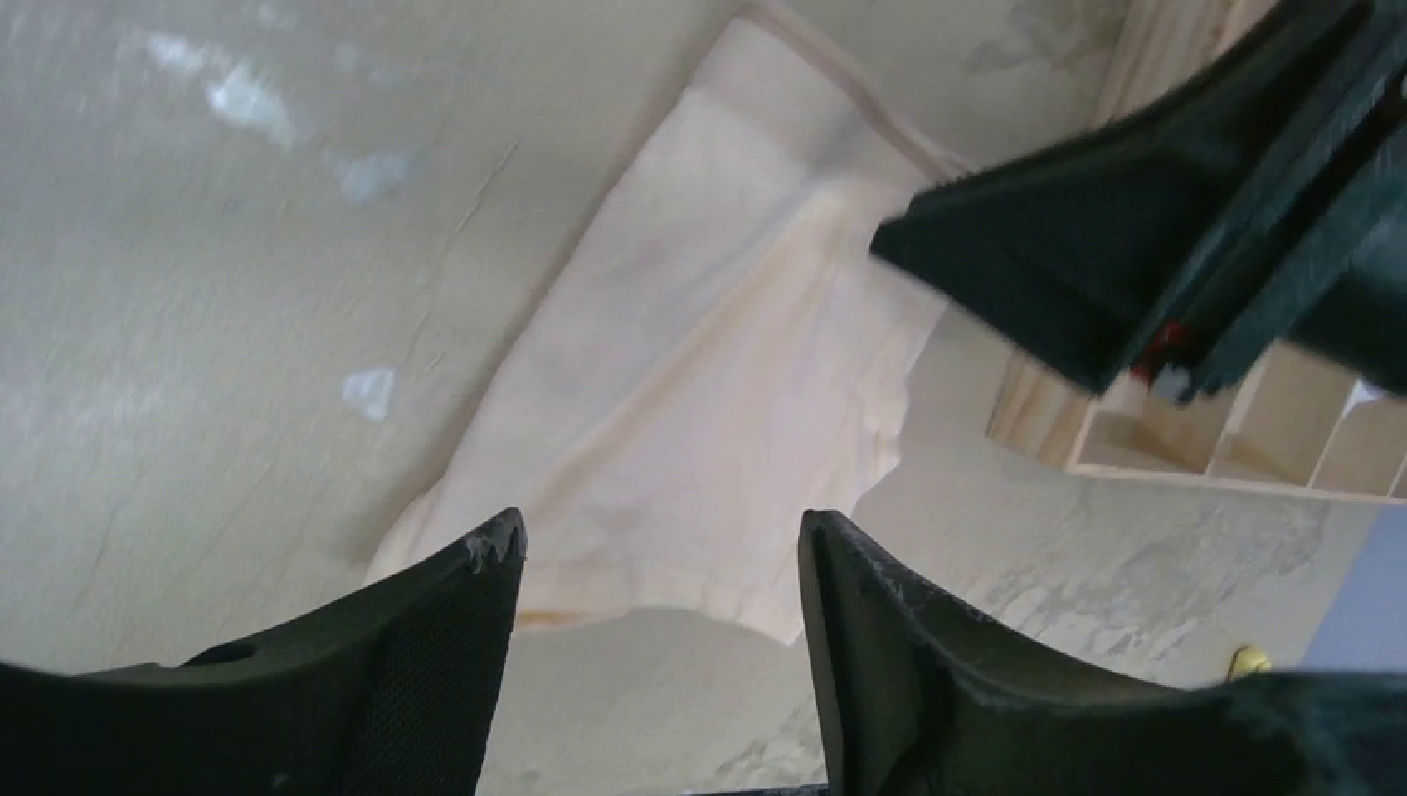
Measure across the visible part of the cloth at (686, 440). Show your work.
Actual size ≈ 24.5 cm
Edge pixels: (569, 621), (895, 121)
Apparent size = √((895 − 569)² + (621 − 121)²) = 597 px
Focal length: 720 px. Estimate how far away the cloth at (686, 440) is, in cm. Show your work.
Distance from the camera = focal length × actual size ÷ apparent size = 720 × 24.5 ÷ 597 = 29.5 cm
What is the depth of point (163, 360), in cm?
21.0
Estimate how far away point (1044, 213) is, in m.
0.188
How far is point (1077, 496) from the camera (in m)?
0.415
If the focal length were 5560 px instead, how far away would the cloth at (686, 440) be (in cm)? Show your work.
Distance from the camera = focal length × actual size ÷ apparent size = 5560 × 24.5 ÷ 597 = 228.2 cm
